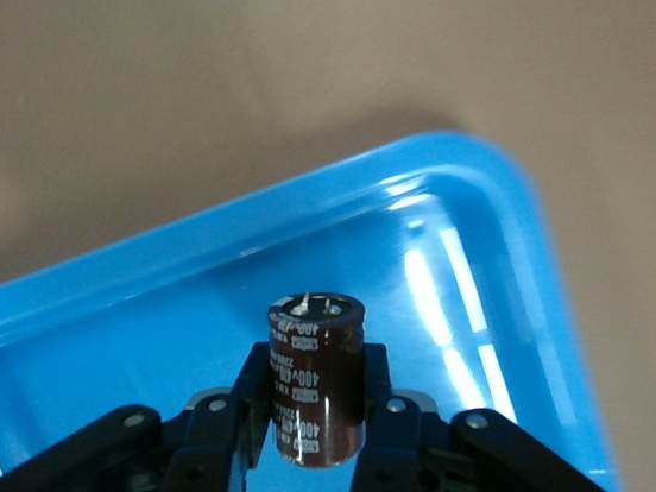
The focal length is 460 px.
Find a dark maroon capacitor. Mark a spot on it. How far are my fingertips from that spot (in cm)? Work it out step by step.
Where the fingertips would meet: pixel (318, 385), depth ≈ 16.4 cm
Dark maroon capacitor: pixel (315, 328), depth ≈ 12.8 cm
Ahead = object depth - fingertip depth = 12.8 - 16.4 = -3.6 cm
Right of the fingertips ≈ 0.2 cm
Down from the fingertips ≈ -3.0 cm
Total distance = √(ahead² + right² + down²) = √((-3.6)² + 0.2² + (-3.0)²) = 4.7 cm
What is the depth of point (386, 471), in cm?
8.6
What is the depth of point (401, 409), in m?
0.116
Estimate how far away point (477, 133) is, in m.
0.182
